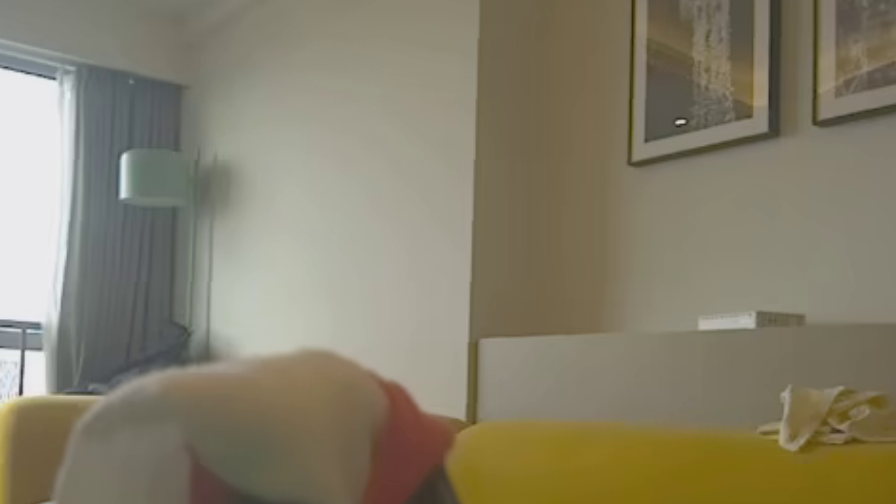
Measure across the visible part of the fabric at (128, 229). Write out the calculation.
Real size ≈ 41.5 cm
Opposite edges: (65, 229), (175, 229)
Size in pixels = 175 - 65 = 110 px
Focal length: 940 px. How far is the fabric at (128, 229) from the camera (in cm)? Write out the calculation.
Distance = focal length × real size / size in pixels = 940 × 41.5 / 110 = 354.6 cm
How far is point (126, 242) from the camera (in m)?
3.597
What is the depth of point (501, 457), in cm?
185.0
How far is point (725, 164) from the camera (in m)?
2.115
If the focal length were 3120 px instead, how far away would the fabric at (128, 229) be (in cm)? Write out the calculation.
Distance = focal length × real size / size in pixels = 3120 × 41.5 / 110 = 1177.1 cm
